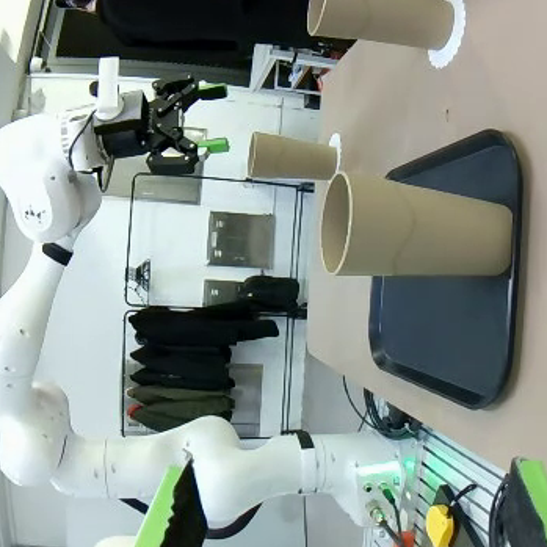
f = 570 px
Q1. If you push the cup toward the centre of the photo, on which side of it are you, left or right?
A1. right

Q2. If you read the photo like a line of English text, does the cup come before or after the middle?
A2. after

